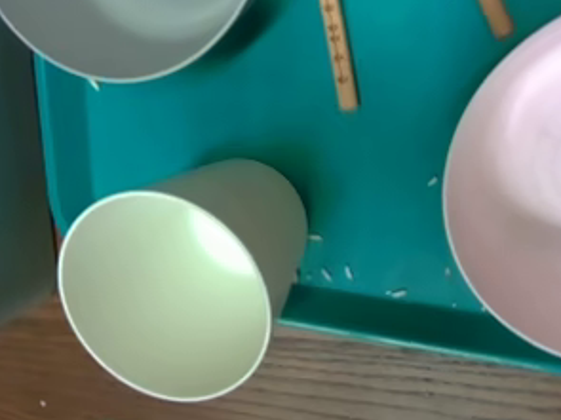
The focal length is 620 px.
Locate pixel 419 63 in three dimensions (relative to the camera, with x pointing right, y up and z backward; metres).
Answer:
(0.052, 0.055, -0.234)

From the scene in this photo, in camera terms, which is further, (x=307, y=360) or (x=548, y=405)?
(x=307, y=360)

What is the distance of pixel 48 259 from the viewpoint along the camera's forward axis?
12.21 inches

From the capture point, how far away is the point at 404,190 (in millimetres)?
251

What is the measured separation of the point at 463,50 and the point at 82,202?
0.602 feet

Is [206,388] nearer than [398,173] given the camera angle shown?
Yes

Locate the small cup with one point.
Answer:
[179, 282]

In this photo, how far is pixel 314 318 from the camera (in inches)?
10.61

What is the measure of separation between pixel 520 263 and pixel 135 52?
16.6 cm

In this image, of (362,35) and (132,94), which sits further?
(132,94)

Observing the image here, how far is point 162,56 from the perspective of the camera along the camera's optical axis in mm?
234

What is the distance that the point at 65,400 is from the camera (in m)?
0.351

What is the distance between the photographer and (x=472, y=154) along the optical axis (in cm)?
20.4

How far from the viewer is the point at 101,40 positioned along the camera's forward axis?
24.4cm

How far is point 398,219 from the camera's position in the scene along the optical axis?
0.256 m

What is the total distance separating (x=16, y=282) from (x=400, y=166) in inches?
7.31

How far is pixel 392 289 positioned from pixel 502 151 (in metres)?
0.079

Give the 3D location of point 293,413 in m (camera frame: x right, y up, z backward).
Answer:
(0.007, -0.102, -0.307)
